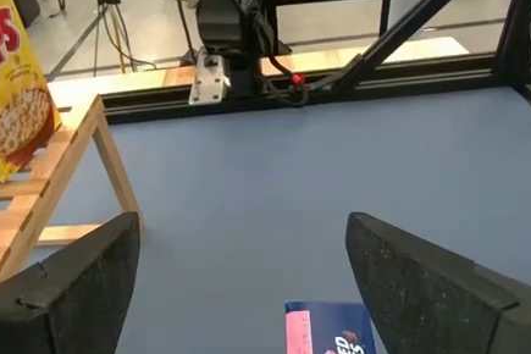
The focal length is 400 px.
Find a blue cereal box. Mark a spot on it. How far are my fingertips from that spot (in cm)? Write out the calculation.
Where the fingertips would meet: at (245, 229), depth: about 11.0 cm
Blue cereal box: at (331, 349), depth: about 17.7 cm
Ahead = object depth - fingertip depth = 17.7 - 11.0 = 6.7 cm
Right of the fingertips: about 4.5 cm
Down from the fingertips: about 6.6 cm
Straight-line distance = sqrt(ahead^2 + right^2 + down^2) = sqrt(6.7^2 + 4.5^2 + 6.6^2) = 10.4 cm
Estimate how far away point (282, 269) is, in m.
0.365
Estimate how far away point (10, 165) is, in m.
0.245
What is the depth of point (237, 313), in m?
0.336
